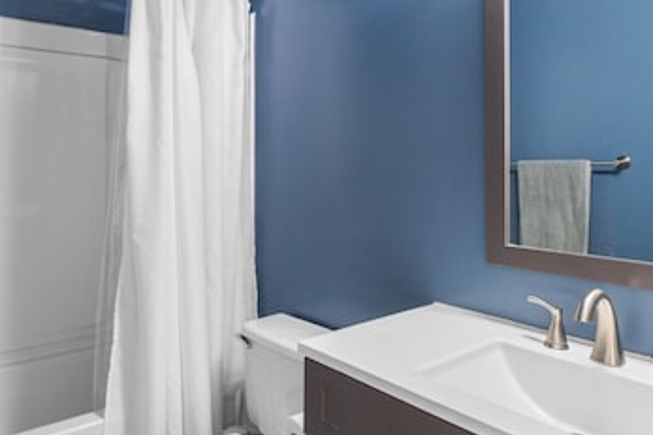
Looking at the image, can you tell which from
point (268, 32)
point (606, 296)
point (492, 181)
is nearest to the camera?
point (606, 296)

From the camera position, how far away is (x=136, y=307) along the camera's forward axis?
1.81m

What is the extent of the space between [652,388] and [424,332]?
46 cm

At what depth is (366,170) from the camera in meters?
1.71

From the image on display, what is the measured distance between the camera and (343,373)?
3.71ft

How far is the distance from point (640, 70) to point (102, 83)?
2221 mm

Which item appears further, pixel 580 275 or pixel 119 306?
pixel 119 306

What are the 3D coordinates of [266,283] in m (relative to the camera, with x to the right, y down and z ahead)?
(-0.25, 0.26, 2.18)

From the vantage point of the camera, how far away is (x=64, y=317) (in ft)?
7.98

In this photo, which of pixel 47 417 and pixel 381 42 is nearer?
pixel 381 42

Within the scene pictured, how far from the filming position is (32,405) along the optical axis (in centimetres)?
236

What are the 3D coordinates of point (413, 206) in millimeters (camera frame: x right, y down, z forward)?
(253, -40, 1576)

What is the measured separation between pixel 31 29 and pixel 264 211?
1336 millimetres

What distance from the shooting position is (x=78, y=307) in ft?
8.10

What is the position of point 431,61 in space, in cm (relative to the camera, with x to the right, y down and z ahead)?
(30, -45, 148)

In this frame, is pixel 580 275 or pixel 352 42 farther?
pixel 352 42

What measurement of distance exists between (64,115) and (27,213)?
1.56ft

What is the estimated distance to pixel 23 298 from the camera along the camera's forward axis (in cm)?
232

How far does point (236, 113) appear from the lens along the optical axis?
203 cm

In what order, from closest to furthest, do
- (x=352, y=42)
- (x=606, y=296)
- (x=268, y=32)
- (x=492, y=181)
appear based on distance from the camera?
(x=606, y=296) < (x=492, y=181) < (x=352, y=42) < (x=268, y=32)

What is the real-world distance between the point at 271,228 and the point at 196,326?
1.56ft

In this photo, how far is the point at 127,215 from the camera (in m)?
1.76

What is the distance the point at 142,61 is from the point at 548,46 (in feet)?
4.15
